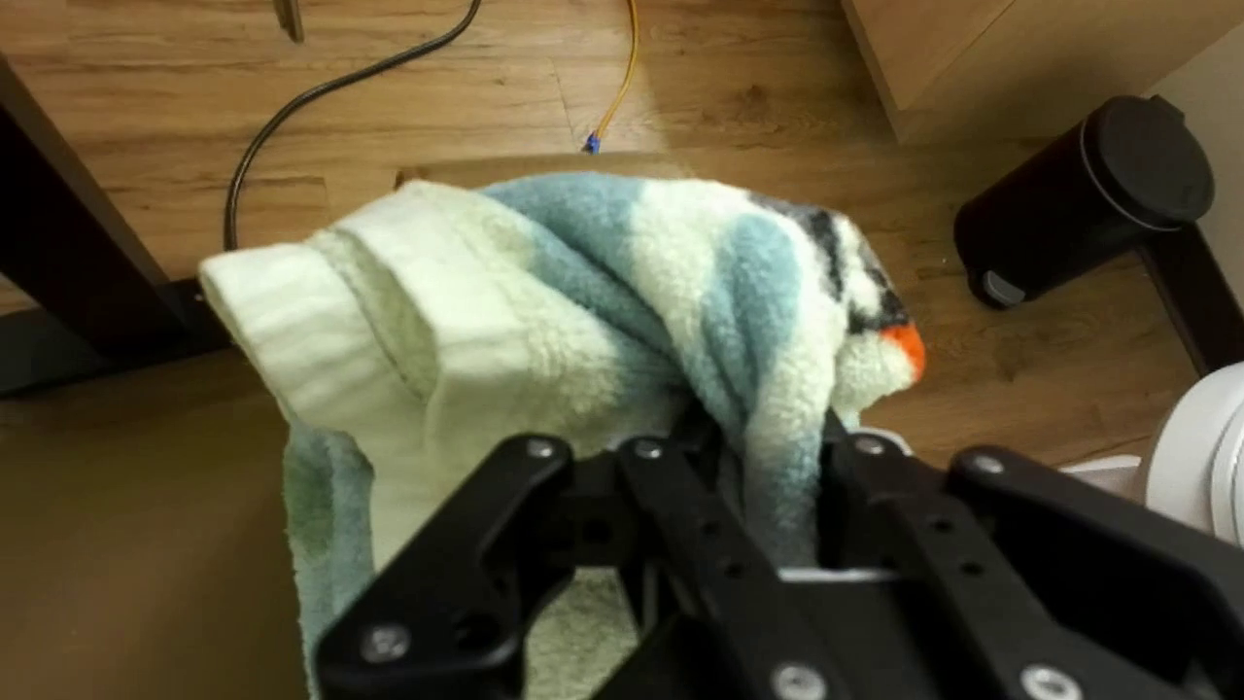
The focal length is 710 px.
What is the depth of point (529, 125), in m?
1.034
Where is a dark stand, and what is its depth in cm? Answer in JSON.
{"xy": [122, 319], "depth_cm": 65.4}
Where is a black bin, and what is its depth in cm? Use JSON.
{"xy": [1116, 186], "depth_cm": 97.3}
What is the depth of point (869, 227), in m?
1.171
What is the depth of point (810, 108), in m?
1.217
